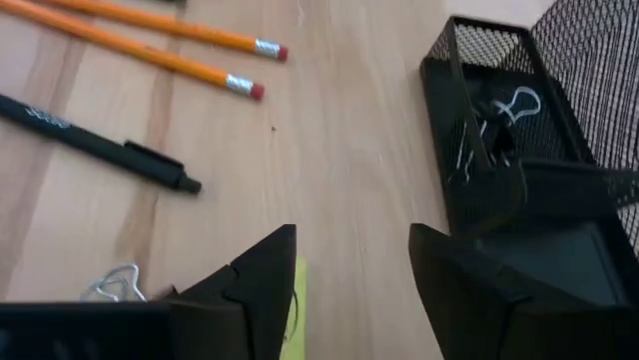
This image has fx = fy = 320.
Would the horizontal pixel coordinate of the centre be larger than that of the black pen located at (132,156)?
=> yes
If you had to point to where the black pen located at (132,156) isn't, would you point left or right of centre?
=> right
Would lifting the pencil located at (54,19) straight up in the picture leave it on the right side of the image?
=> no
